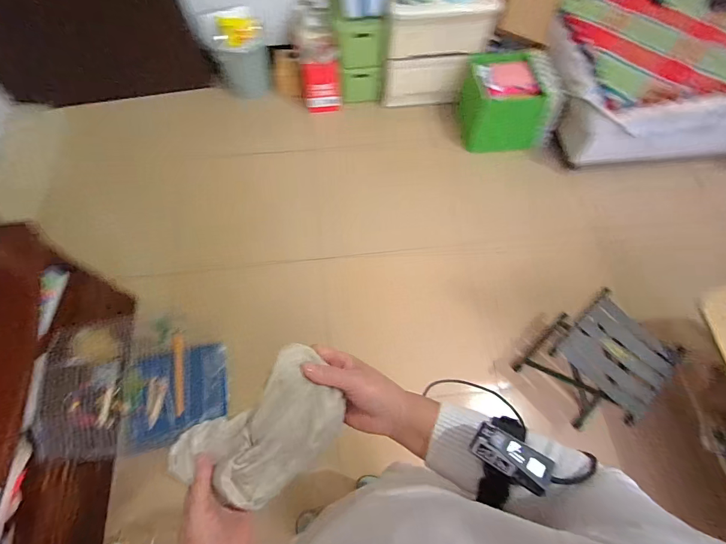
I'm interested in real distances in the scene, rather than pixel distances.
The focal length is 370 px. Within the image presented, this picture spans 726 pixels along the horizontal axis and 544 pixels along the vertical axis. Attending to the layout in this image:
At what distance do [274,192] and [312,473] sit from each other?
1.26m

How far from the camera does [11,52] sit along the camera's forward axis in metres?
1.61

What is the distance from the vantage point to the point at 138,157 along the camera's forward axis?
6.201 feet

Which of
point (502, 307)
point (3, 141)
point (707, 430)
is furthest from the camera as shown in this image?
point (3, 141)

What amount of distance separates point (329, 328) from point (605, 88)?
1.39m

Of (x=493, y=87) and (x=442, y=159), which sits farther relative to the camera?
(x=442, y=159)

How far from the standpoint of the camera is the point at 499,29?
5.454ft

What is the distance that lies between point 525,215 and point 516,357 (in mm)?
904

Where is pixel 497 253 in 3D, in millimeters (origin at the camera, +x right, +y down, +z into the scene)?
(532, -72, 1463)

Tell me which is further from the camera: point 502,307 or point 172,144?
point 172,144

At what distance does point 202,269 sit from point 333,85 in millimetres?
1059

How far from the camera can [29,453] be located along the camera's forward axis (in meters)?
0.91

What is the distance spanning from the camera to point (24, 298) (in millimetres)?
934

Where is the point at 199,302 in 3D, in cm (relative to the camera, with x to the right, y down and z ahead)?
(-66.7, 12.3, 150.6)

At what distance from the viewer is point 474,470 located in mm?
374

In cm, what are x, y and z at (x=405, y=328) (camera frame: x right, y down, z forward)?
(17.5, 22.9, 151.3)

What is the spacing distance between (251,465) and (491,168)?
1.77 meters

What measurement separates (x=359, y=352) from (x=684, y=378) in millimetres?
1041

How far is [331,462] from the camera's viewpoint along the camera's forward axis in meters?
1.16

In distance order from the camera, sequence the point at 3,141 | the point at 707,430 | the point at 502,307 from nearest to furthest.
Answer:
the point at 707,430
the point at 502,307
the point at 3,141

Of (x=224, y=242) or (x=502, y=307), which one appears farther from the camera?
(x=224, y=242)

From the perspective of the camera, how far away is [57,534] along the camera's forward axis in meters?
0.95

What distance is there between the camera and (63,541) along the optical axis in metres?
0.96
